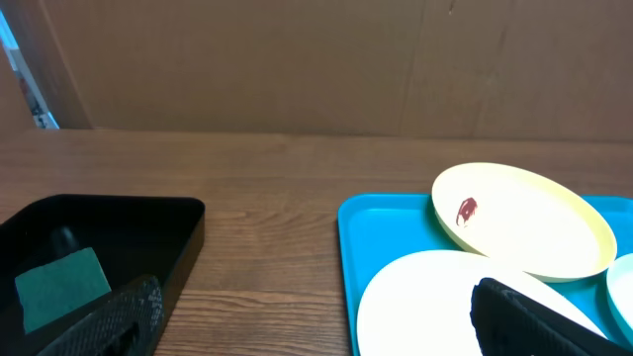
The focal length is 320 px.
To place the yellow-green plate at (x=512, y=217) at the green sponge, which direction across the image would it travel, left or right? left
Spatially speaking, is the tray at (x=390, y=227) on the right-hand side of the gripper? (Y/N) Y
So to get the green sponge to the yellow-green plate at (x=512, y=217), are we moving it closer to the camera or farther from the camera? farther
